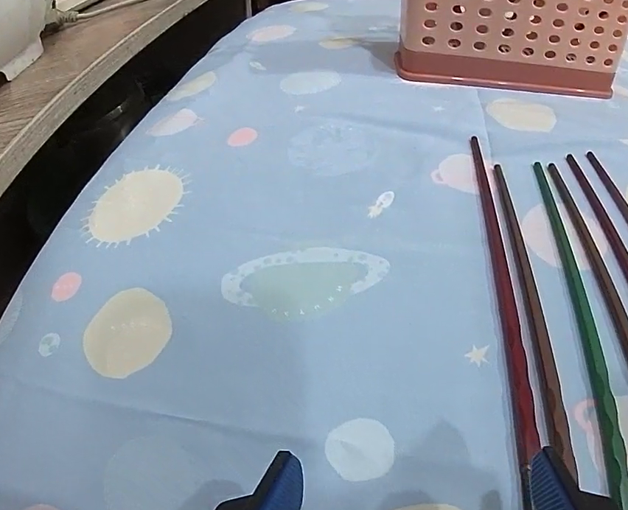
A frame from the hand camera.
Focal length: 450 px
the chopsticks at (x=592, y=338) distance to camera: 162 mm
pixel (x=124, y=72) observed depth: 487 mm
Euclidean distance the chopsticks at (x=592, y=338) to pixel (x=335, y=418): 113 mm
line length pixel (x=276, y=181) to pixel (x=622, y=219): 196 mm
pixel (x=477, y=233) compared to pixel (x=335, y=418), nearer: pixel (x=335, y=418)
nearest to cam (pixel (x=276, y=181)|pixel (x=382, y=388)): pixel (x=382, y=388)
pixel (x=257, y=217) distance to camera: 235 mm
